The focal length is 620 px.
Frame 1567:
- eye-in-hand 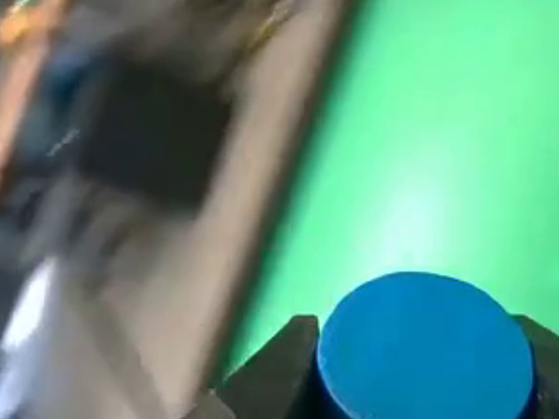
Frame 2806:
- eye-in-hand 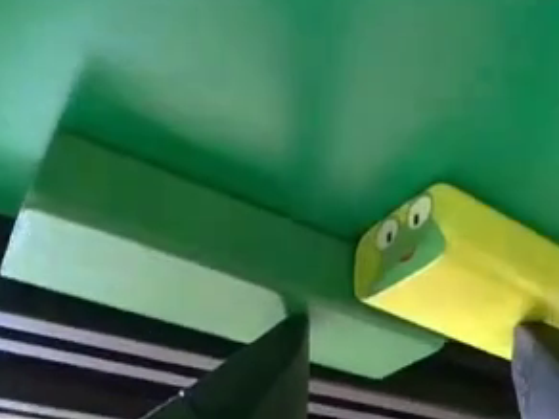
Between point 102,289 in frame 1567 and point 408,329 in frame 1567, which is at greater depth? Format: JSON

{"result": "point 102,289 in frame 1567"}

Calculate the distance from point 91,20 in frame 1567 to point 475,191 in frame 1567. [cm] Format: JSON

{"result_cm": 311}

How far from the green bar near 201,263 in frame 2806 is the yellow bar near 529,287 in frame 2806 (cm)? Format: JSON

{"result_cm": 5}

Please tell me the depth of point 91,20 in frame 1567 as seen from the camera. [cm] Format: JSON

{"result_cm": 314}

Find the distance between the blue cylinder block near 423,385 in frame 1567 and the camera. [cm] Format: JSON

{"result_cm": 8}

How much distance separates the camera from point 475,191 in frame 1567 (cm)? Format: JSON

{"result_cm": 34}

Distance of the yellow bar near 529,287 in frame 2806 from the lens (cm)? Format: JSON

{"result_cm": 10}

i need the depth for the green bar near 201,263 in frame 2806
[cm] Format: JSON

{"result_cm": 10}

